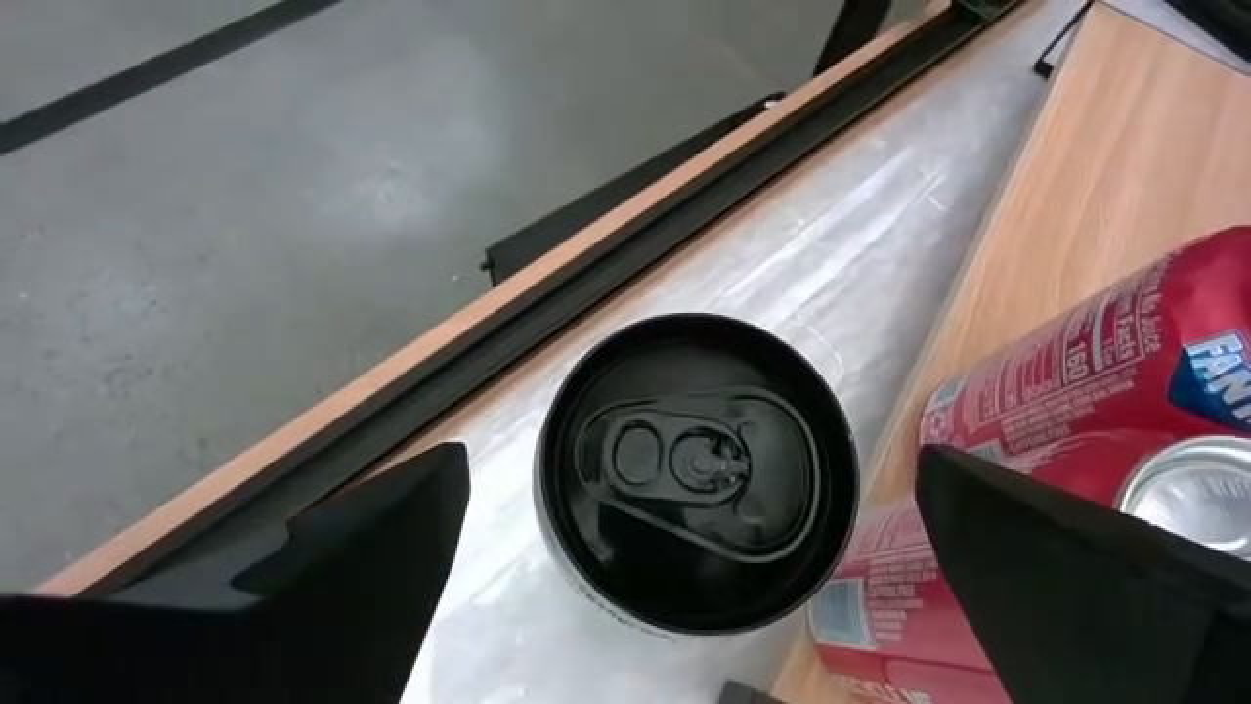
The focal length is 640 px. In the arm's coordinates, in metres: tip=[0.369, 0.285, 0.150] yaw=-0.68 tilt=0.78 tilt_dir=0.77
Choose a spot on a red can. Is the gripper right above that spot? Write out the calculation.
Red can: pixel (1136, 362)
Spot straight below the gripper: (689, 469)
Offset right in the image: about 0.102 m
Offset up in the image: about 0.028 m
Image right, in the arm's axes = (cos(yaw), sin(yaw)) = (cos(-0.68), sin(-0.68)) = (0.778, -0.629)
Image up, in the arm's axes = (-sin(yaw), cos(yaw)) = (0.629, 0.778)
Move = offset right * image right + offset up * image up = 0.102 * (0.778, -0.629) + 0.028 * (0.629, 0.778) = (0.097, -0.042) m
Goal = tip + move = (0.369, 0.285) + (0.097, -0.042) = (0.466, 0.243) m
Distance to move = sqrt(0.097^2 + (-0.042)^2) = 0.106 m
Lined up (within 0.02 m)? 0.106 >= 0.02, so no
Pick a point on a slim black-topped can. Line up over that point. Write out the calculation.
Slim black-topped can: pixel (696, 472)
Spot straight below the gripper: (689, 469)
Offset right in the image: about 0.000 m
Offset up in the image: about -0.001 m
Image right, in the arm's axes = (cos(yaw), sin(yaw)) = (cos(-0.68), sin(-0.68)) = (0.778, -0.629)
Image up, in the arm's axes = (-sin(yaw), cos(yaw)) = (0.629, 0.778)
Move = offset right * image right + offset up * image up = 0.000 * (0.778, -0.629) + (-0.001) * (0.629, 0.778) = (-0.001, -0.001) m
Goal = tip + move = (0.369, 0.285) + (-0.001, -0.001) = (0.368, 0.284) m
Distance to move = sqrt((-0.001)^2 + (-0.001)^2) = 0.001 m
Lined up before the move (within 0.02 m)? 0.001 < 0.02, so yes
